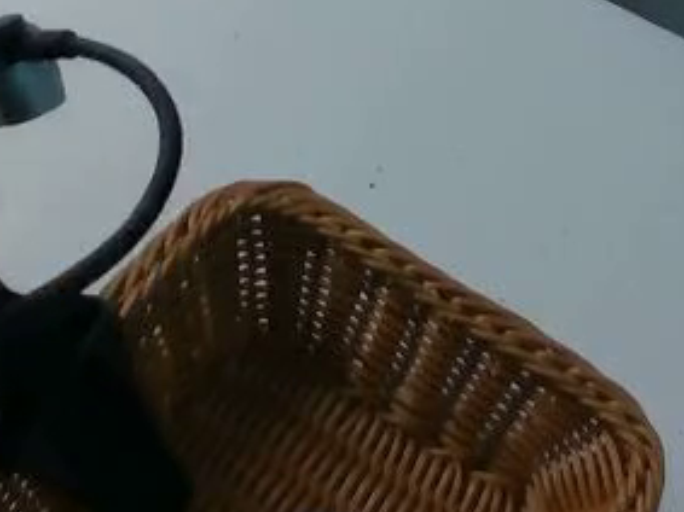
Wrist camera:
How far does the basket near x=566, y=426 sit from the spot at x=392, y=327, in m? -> 0.073 metres
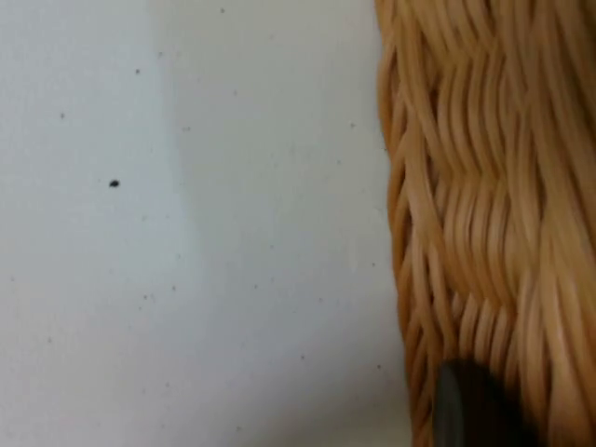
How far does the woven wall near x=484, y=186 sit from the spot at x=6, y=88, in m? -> 0.090 metres
